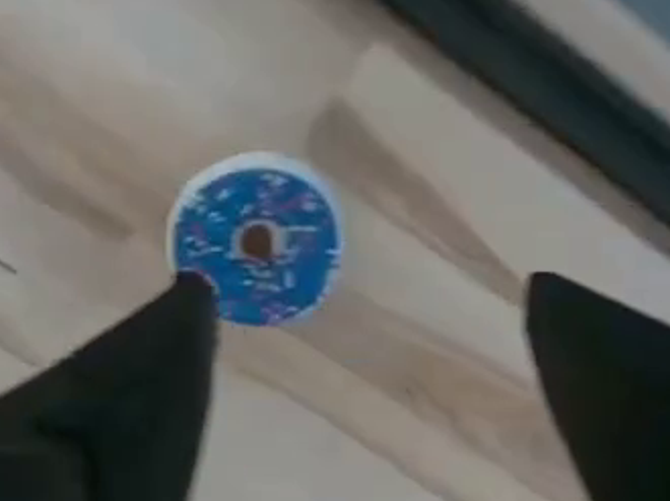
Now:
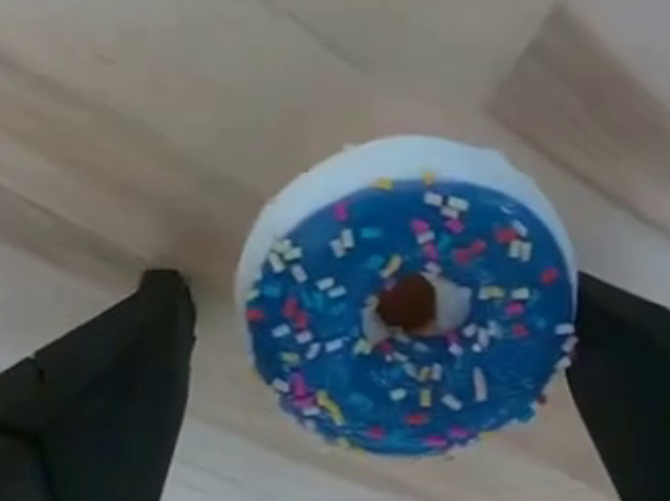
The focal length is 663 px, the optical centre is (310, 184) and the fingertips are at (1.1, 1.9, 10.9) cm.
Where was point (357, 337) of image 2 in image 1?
[228, 249]
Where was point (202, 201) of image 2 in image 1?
[148, 182]
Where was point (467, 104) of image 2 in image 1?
[292, 139]
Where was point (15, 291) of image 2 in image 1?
[42, 231]
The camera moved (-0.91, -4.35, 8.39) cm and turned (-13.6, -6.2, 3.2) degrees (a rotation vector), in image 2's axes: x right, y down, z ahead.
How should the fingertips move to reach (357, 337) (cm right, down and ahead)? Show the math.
In image 1: (228, 249)
Lens distortion: small
Without the rotation = (228, 249) rotated by (13.6, 6.2, -3.2) degrees = (300, 93)
Shift in y = 93 - 337 = -244 px
Pixels from centre = 93 - 184 = -91 px
Depth = (focal length * move down - pixels from centre * move ahead) / shift = (663 * (-4.35) - (-91) * 8.39) / (-244) = (-2884.05 - (-763.49)) / (-244) = -2120.56 / (-244) = 8.7 cm
Right of the camera = (x - centre x) * depth / focal length = (357 - 310) * 8.7 / 663 = 0.6 cm
Down from the camera = (y - centre y) * depth / focal length = (337 - 184) * 8.7 / 663 = 2.0 cm
Offset = (right, down, depth) - fingertips = (0.6, 2.0, 8.7) - (1.1, 1.9, 10.9) = (-0.5, 0.1, -2.2) cm
Between the fingers? yes
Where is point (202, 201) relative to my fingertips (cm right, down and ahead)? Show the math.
In image 1: (148, 182)
Lens distortion: small
Without the rotation = (148, 182) rotated by (13.6, 6.2, -3.2) degrees = (215, 30)
Shift in y = 30 - 201 = -171 px
Pixels from centre = 30 - 184 = -154 px
Depth = (focal length * move down - pixels from centre * move ahead) / shift = (663 * (-4.35) - (-154) * 8.39) / (-171) = (-2884.05 - (-1292.06)) / (-171) = -1591.99 / (-171) = 9.3 cm
Right of the camera = (x - centre x) * depth / focal length = (202 - 310) * 9.3 / 663 = -1.5 cm
Down from the camera = (y - centre y) * depth / focal length = (201 - 184) * 9.3 / 663 = 0.2 cm
Offset = (right, down, depth) - fingertips = (-1.5, 0.2, 9.3) - (1.1, 1.9, 10.9) = (-2.6, -1.7, -1.6) cm
Between the fingers? no
